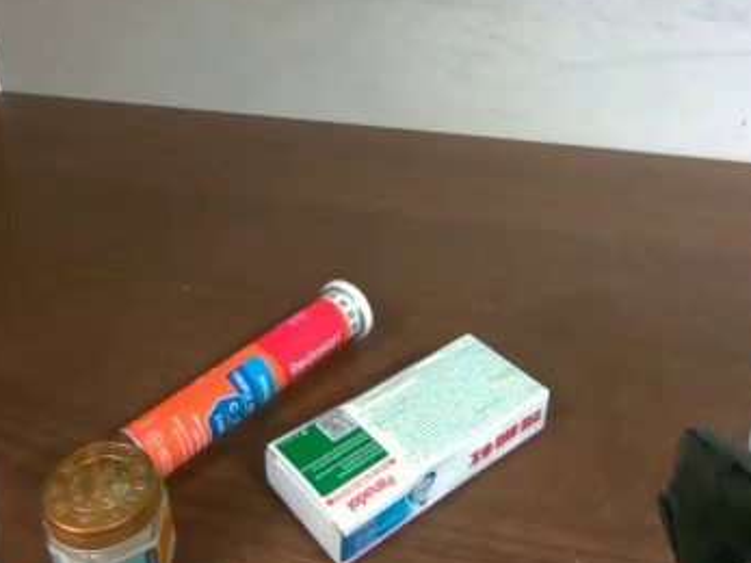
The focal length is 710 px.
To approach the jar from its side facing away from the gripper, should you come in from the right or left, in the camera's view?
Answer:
left
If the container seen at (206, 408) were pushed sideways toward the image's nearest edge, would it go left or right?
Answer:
left
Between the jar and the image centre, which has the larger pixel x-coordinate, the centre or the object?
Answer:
the centre
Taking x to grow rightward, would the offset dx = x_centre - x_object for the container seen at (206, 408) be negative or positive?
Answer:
positive
